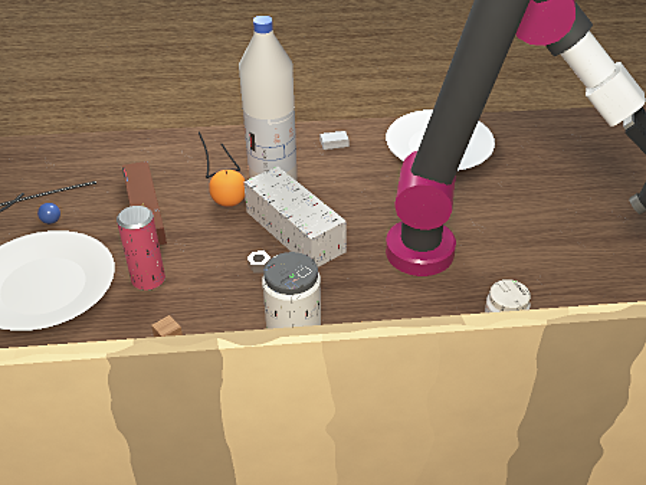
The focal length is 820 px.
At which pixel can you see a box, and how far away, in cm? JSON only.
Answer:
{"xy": [295, 216], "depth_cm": 131.9}

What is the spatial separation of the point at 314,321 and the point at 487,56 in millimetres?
426

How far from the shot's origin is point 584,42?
1.102 meters

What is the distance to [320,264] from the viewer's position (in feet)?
4.354

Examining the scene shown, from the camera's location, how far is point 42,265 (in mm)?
1334

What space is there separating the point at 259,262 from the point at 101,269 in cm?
25.1

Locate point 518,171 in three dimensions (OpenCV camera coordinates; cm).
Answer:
(36.7, -13.2, 151.8)

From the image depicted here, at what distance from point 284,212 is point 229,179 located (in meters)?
0.142

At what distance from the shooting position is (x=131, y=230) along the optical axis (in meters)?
1.208

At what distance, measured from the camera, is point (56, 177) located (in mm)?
1518

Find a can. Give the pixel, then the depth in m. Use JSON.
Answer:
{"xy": [141, 248], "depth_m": 1.231}

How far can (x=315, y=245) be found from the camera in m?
1.294

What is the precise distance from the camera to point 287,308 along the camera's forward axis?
110.5 cm

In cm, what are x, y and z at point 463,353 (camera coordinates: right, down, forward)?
(13.3, 10.4, 76.0)

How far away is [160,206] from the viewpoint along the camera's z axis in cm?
145.1

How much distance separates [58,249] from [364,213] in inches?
20.31
